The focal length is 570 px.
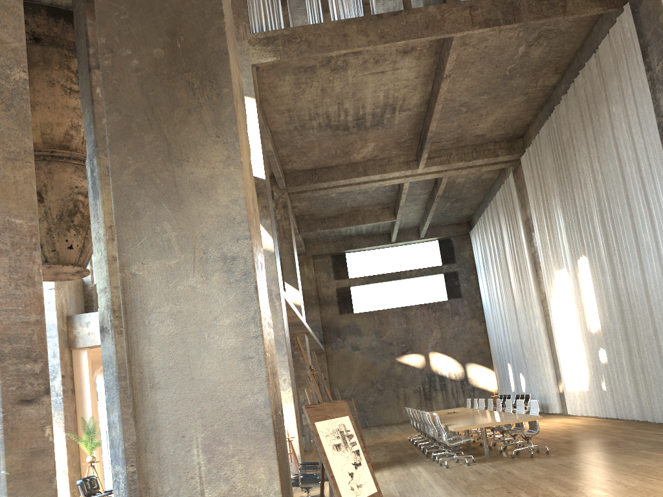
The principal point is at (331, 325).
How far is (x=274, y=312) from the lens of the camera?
1142cm

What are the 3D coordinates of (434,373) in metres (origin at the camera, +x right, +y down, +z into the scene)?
(5.00, 2.36, 27.74)

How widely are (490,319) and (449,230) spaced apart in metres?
5.09

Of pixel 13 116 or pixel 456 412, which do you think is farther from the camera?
pixel 456 412

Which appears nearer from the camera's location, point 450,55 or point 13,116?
point 13,116

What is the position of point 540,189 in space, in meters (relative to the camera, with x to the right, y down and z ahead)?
(6.52, -4.22, 17.72)

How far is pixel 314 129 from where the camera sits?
54.5 feet

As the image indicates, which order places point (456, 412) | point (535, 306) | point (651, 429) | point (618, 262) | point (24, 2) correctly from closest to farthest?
point (24, 2)
point (651, 429)
point (618, 262)
point (456, 412)
point (535, 306)

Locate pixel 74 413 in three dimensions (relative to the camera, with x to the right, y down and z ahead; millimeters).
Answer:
(-5313, 1818, 11777)

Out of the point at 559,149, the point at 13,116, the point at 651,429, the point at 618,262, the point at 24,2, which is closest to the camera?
the point at 13,116

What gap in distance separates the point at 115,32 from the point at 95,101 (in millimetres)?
1299

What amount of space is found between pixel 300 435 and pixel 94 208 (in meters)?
6.88

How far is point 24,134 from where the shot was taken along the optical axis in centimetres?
410

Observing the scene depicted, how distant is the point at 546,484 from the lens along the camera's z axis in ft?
25.8

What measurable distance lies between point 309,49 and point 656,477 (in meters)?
10.3

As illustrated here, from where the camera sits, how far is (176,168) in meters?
4.63

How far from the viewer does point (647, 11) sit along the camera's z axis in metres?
11.2

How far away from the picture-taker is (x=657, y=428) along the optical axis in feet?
40.4

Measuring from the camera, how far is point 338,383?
27.9 meters

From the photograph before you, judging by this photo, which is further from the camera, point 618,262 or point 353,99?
point 353,99

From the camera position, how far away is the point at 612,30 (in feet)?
40.3

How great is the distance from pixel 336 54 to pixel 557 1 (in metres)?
4.82

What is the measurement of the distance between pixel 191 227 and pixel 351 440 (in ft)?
7.11
